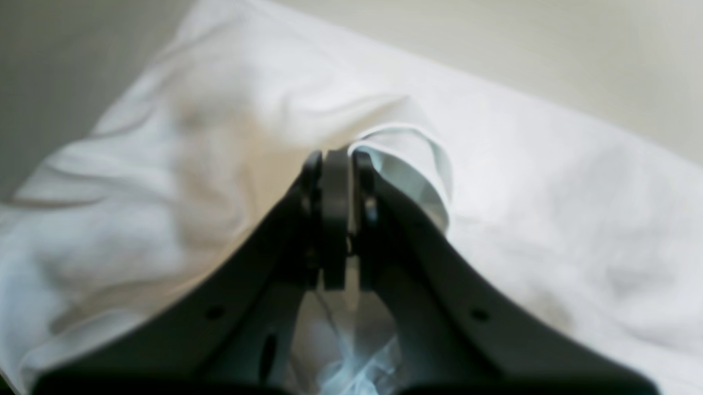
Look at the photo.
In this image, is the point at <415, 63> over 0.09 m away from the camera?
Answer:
Yep
